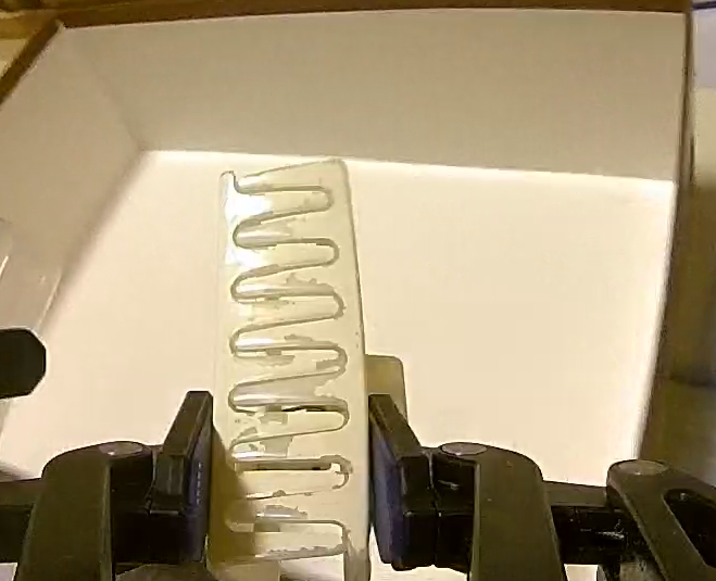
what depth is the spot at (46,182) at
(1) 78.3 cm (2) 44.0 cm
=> (2)
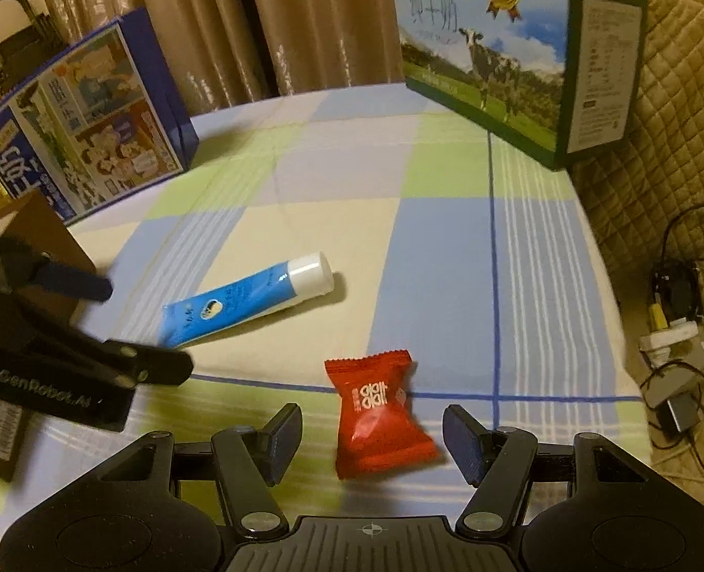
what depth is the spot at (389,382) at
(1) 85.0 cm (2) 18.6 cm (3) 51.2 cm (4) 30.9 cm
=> (2)
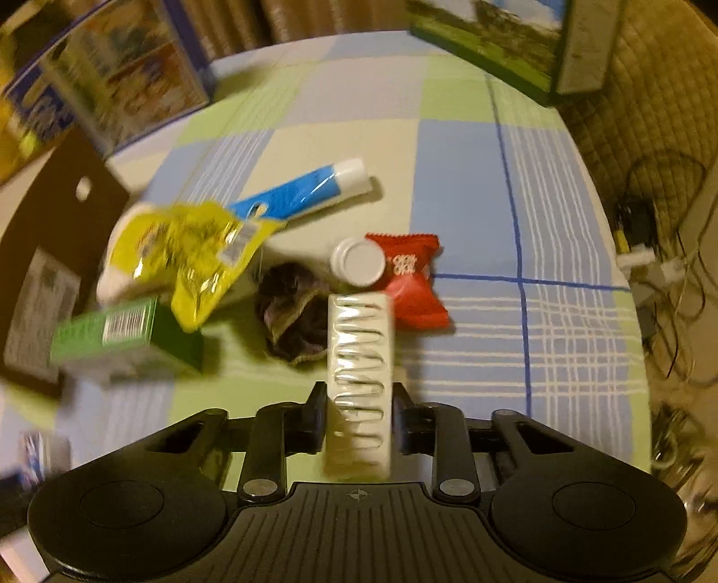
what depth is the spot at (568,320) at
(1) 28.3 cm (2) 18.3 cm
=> (2)
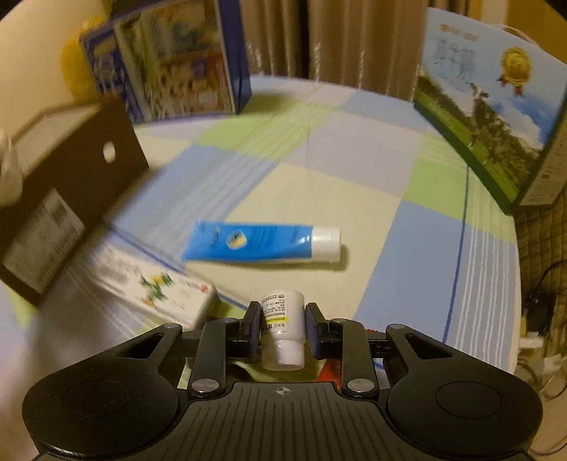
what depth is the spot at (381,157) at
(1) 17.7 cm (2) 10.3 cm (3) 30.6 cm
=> (3)
